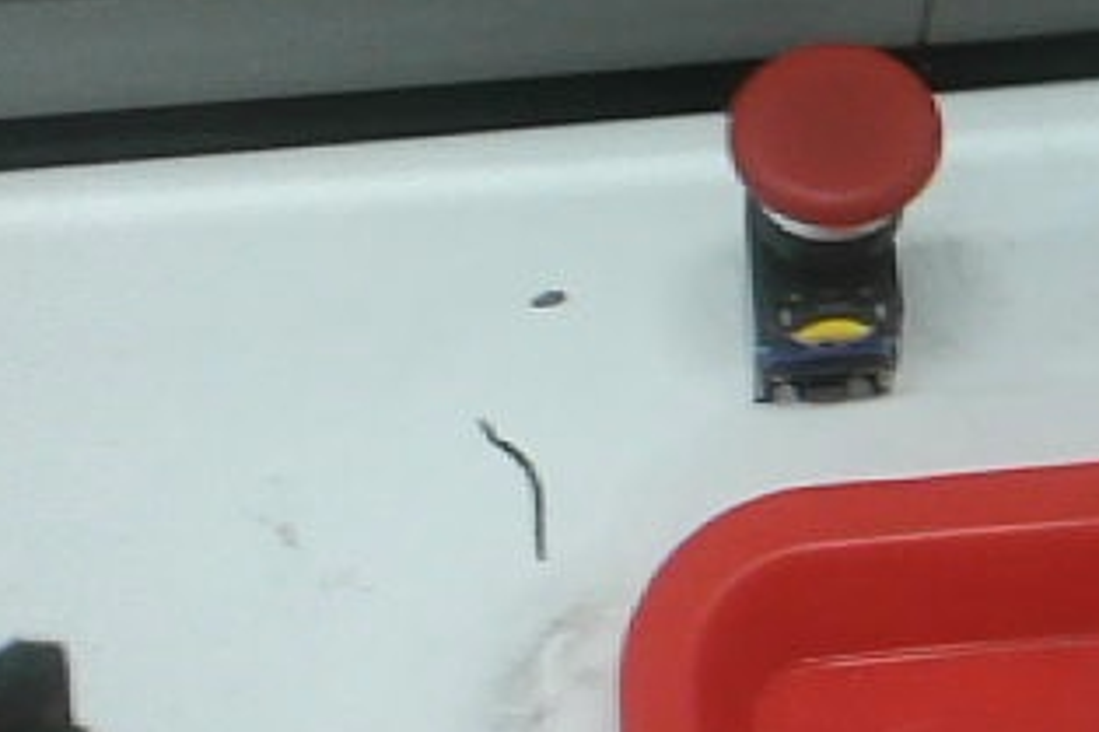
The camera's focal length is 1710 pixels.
Question: How far does the camera sit from the red tray at (953,730)?
Answer: 12.7 inches

Question: what depth is the red button at (834,131) at
Answer: 11.9 inches

Question: What would you say the width of the red button at (834,131) is?
Answer: 1.4 inches

